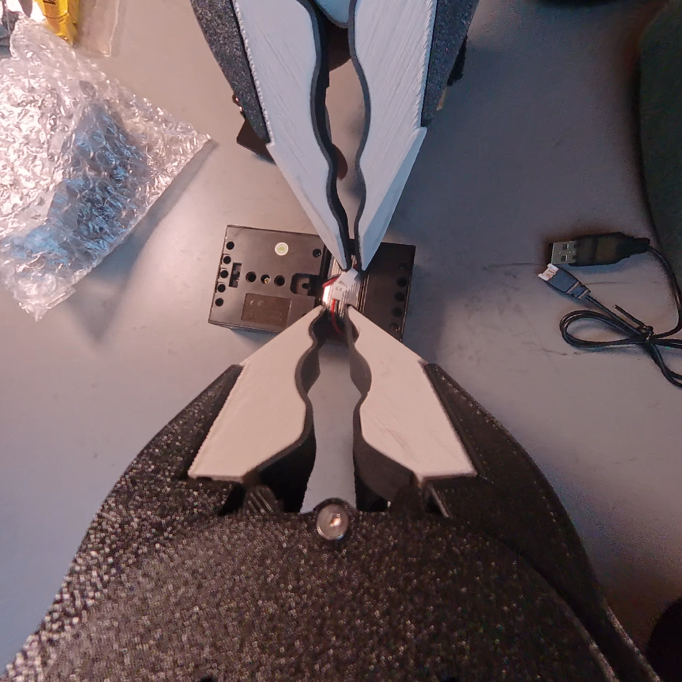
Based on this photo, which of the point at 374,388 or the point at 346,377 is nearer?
the point at 374,388

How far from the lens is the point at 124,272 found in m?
0.188

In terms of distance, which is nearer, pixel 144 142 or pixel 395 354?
pixel 395 354

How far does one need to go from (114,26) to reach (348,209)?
225 millimetres

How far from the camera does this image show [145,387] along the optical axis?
0.588ft

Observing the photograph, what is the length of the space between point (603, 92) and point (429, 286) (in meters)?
0.155

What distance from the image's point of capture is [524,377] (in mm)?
159

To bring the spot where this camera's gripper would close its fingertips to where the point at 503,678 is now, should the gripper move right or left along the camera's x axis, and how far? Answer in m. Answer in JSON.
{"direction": "right", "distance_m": 0.021}

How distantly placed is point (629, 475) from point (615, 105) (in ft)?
0.688

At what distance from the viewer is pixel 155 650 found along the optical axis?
3.8 cm

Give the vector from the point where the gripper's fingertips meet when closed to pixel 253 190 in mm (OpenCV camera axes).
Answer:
(-57, -83, 33)

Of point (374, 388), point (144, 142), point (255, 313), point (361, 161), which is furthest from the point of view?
point (144, 142)

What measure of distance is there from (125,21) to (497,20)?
10.11 inches

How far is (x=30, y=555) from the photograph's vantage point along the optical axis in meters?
0.175

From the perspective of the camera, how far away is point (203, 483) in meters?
0.062

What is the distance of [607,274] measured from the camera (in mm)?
160

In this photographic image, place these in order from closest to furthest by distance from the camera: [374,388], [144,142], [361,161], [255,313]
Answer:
1. [374,388]
2. [361,161]
3. [255,313]
4. [144,142]

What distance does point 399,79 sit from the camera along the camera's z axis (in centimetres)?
9.6

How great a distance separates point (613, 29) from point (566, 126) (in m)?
0.068

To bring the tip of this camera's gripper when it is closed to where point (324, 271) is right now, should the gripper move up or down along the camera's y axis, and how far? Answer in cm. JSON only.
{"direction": "up", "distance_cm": 2.4}

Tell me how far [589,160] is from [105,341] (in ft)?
1.035

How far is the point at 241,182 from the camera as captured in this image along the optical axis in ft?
0.614

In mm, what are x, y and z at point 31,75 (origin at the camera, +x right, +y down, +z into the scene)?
(-171, -147, 158)

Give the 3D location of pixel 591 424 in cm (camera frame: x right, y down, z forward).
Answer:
(13.4, 4.5, 15.3)

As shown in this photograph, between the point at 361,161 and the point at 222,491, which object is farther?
the point at 361,161

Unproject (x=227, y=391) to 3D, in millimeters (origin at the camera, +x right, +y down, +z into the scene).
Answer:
(-34, 15, 86)

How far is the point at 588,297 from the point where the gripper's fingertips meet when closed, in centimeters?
13.2
